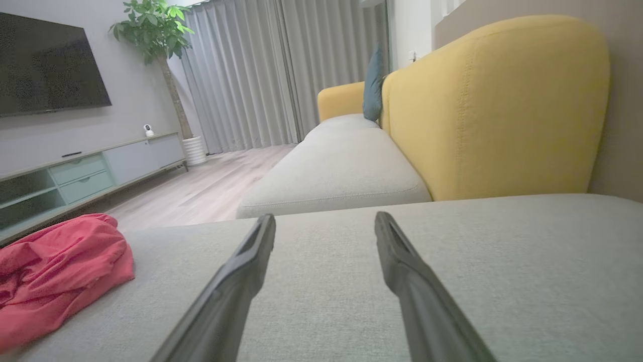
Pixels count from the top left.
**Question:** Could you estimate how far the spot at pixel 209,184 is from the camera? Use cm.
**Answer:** 232 centimetres.

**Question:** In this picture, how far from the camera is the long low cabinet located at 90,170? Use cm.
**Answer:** 195 centimetres.

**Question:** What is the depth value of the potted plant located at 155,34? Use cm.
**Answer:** 275 centimetres.

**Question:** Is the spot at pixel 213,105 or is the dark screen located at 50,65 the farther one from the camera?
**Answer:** The spot at pixel 213,105.

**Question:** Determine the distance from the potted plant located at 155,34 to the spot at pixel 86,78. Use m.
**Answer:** 1.00 metres.

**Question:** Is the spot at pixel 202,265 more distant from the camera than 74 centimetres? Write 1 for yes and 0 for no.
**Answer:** 0

